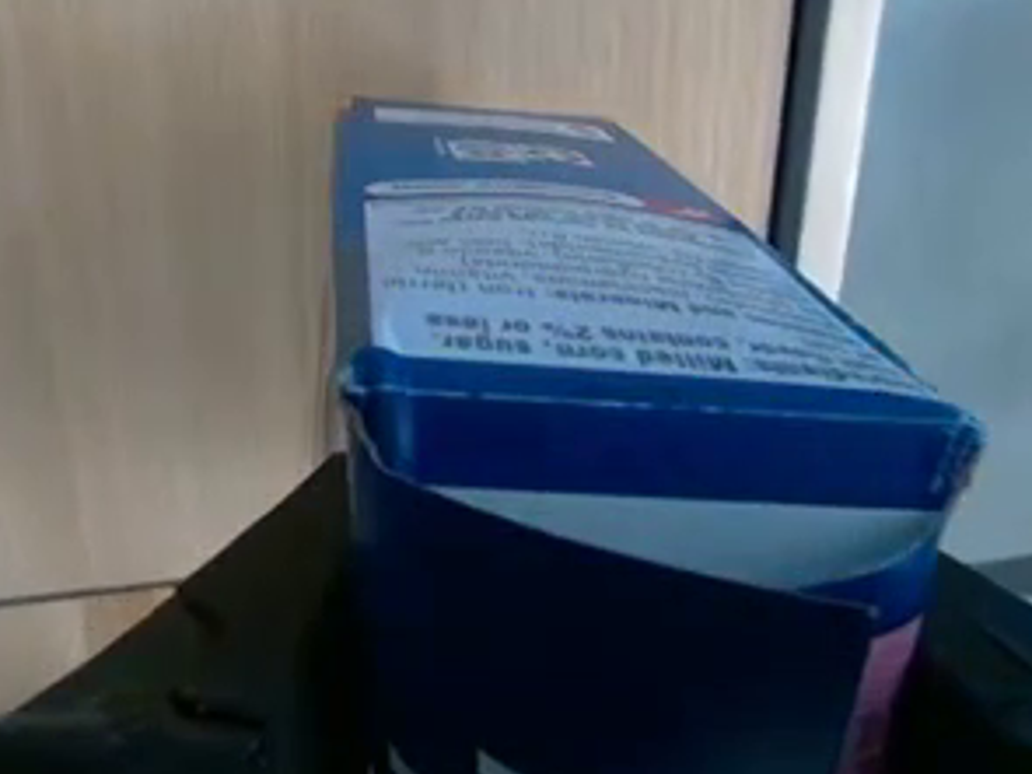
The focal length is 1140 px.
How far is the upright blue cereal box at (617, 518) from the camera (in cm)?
6.9
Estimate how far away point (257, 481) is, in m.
0.204
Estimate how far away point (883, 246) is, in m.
1.291
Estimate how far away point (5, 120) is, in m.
0.172
